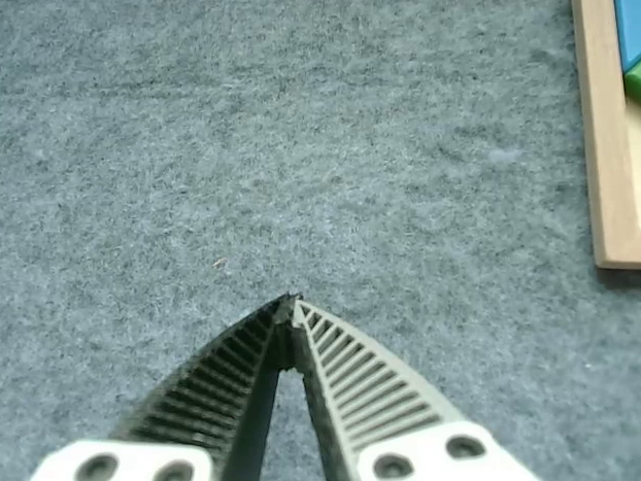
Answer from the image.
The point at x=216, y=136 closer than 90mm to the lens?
no
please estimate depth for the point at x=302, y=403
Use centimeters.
Its depth is about 14.9cm.
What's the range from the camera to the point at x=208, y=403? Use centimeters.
That's 8.9cm.
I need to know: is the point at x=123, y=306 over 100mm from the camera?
yes
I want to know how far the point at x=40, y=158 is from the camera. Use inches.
Its depth is about 7.8in.
